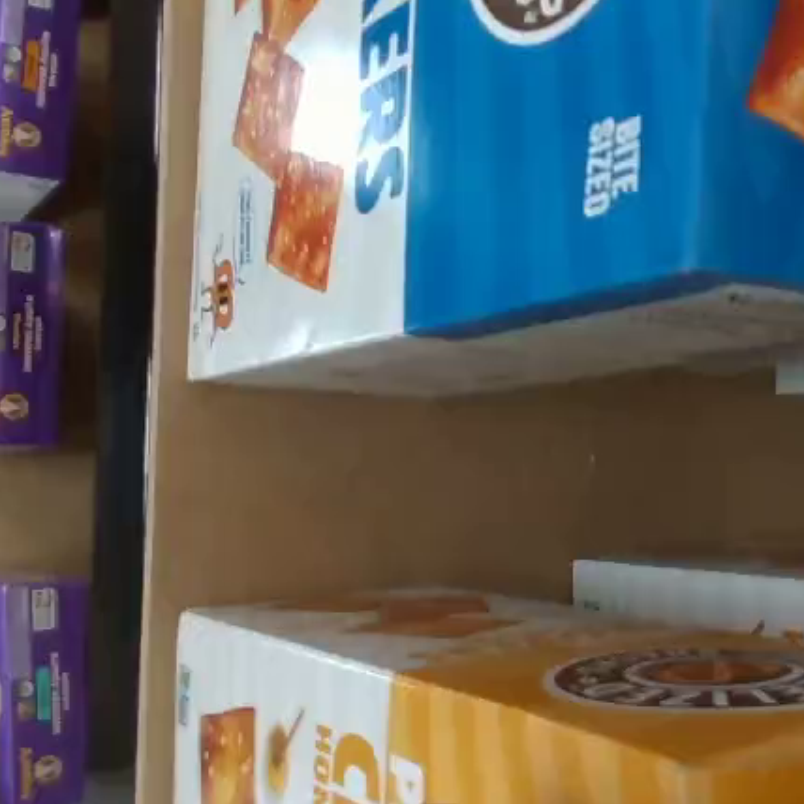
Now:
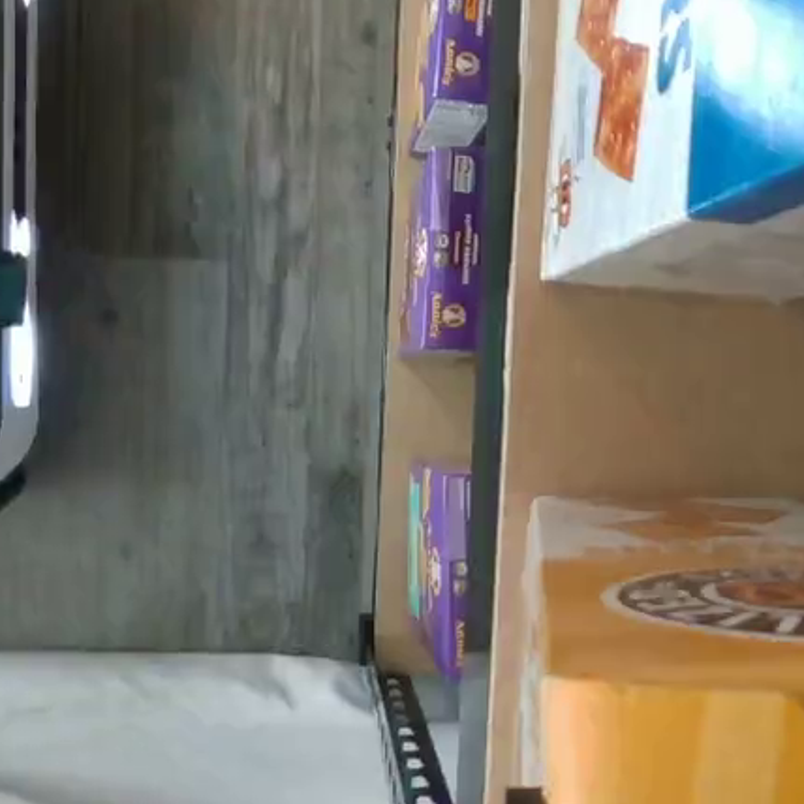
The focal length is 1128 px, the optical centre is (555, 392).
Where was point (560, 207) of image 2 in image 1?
[217, 308]
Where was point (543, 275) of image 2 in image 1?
[192, 375]
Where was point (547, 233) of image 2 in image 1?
[196, 333]
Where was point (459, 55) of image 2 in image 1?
[16, 125]
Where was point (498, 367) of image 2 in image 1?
[132, 471]
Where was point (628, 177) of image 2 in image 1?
[319, 288]
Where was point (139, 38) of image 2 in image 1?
out of view
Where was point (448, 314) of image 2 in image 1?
[6, 405]
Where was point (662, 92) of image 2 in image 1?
[363, 212]
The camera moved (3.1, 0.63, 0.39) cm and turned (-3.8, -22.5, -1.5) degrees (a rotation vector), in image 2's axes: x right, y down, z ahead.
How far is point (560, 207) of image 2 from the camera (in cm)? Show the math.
Same point in image 1: (217, 308)
Lens distortion: small
Corrected for the turn = (217, 308) rotated by (3.8, 22.5, 1.5) degrees = (673, 233)
Disparity in x = 673 − 560 = 113 px
Pixels from centre = 673 − 555 = 118 px
Depth = (focal length × move right − pixels from centre × move ahead) ÷ disparity = (1128 × 3.1 − 118 × 0.39) ÷ 113 = (3496.8 − 46.02) ÷ 113 = 3450.78 ÷ 113 = 30.5 cm
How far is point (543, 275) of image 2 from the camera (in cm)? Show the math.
Same point in image 1: (192, 375)
Lens distortion: small
Corrected for the turn = (192, 375) rotated by (3.8, 22.5, 1.5) degrees = (648, 298)
Disparity in x = 648 − 543 = 105 px
Pixels from centre = 648 − 555 = 93 px
Depth = (focal length × move right − pixels from centre × move ahead) ÷ disparity = (1128 × 3.1 − 93 × 0.39) ÷ 105 = (3496.8 − 36.27) ÷ 105 = 3460.53 ÷ 105 = 33.0 cm
